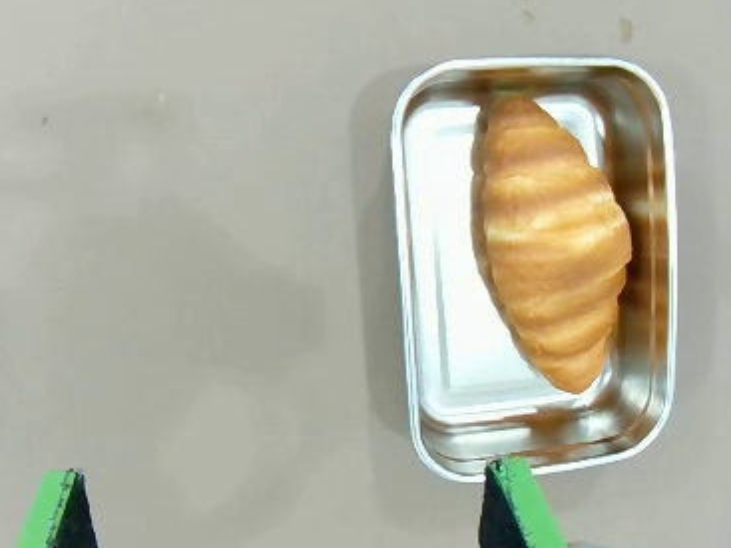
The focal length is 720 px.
Input: I want to know how far the table at (152, 198) is from the camera. [centimetres]
Output: about 34.2 cm
Input: How much distance separates the camera from the surface at (594, 134)? [centimetres]
Output: about 35.1 cm
Input: How far from the camera would you say the surface at (375, 399) is? [centimetres]
Output: about 36.9 cm
